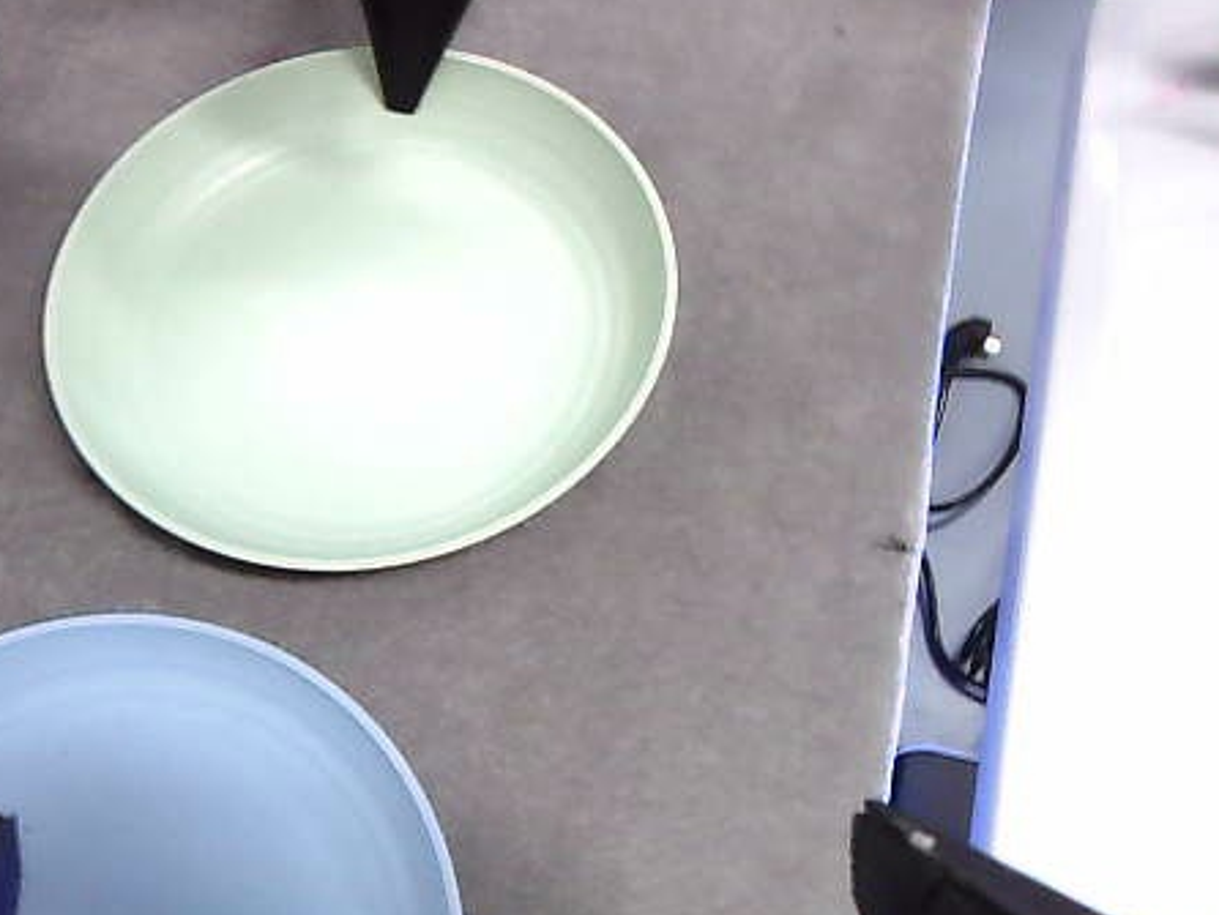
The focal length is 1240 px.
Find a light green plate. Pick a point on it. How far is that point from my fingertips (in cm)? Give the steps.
Where the fingertips would meet: at (438, 850), depth: about 13.3 cm
Light green plate: at (353, 331), depth: about 41.5 cm
Ahead = object depth - fingertip depth = 41.5 - 13.3 = 28.2 cm
Right of the fingertips: about -2.8 cm
Down from the fingertips: about -11.7 cm
Distance = sqrt(ahead^2 + right^2 + down^2) = sqrt(28.2^2 + (-2.8)^2 + (-11.7)^2) = 30.7 cm
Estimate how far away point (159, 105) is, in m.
0.468
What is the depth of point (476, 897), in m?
0.336
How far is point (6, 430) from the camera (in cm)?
41.3
